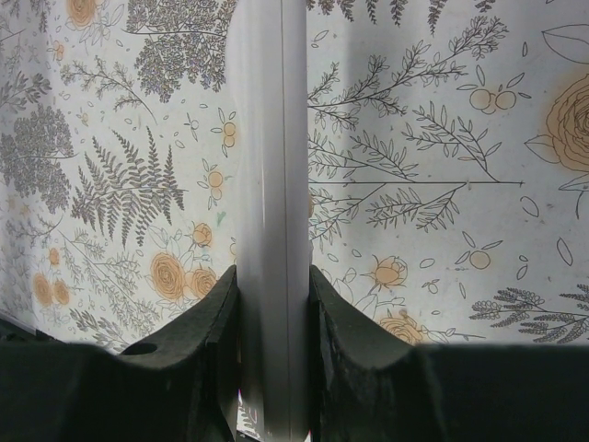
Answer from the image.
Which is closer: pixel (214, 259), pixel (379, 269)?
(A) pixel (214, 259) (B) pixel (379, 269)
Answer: B
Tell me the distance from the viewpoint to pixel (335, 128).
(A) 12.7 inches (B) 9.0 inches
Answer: B
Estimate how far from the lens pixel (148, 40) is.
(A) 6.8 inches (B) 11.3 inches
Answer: B
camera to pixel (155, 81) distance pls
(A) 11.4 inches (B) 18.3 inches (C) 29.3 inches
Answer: A
